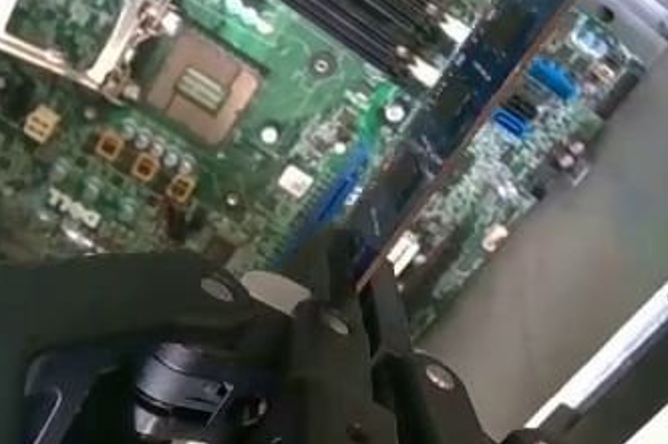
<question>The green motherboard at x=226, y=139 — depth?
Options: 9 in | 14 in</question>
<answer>14 in</answer>
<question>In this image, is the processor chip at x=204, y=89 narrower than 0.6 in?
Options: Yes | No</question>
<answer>No</answer>
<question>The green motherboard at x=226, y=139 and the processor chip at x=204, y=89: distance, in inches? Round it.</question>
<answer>1 in</answer>
